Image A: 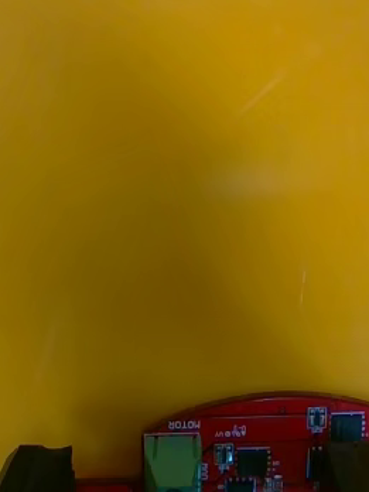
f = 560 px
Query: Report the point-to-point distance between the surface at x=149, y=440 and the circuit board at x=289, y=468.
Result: Close to 28 mm.
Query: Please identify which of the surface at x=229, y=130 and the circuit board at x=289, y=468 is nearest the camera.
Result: The surface at x=229, y=130 is in front.
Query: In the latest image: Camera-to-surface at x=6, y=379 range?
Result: Close to 106 mm.
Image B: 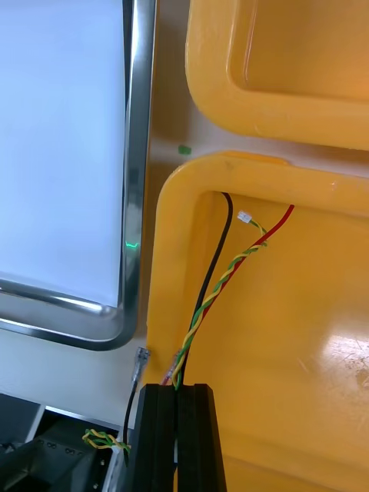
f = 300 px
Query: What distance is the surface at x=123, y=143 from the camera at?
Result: Maybe 190 mm.
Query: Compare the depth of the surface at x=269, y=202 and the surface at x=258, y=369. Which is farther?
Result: The surface at x=258, y=369 is the more distant one.
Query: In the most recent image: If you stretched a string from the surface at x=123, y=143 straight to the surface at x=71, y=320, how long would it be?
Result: They're about 141 mm apart.
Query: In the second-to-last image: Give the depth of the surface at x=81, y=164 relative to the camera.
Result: The depth is 90 mm.
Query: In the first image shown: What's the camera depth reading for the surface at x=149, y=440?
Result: 109 mm or so.
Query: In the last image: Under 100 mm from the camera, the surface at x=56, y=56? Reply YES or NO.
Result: NO
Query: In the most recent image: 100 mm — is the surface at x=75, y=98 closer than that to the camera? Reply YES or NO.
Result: NO
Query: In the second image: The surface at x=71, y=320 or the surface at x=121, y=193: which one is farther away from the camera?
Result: The surface at x=71, y=320.
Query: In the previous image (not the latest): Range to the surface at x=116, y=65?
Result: 83 mm from the camera.
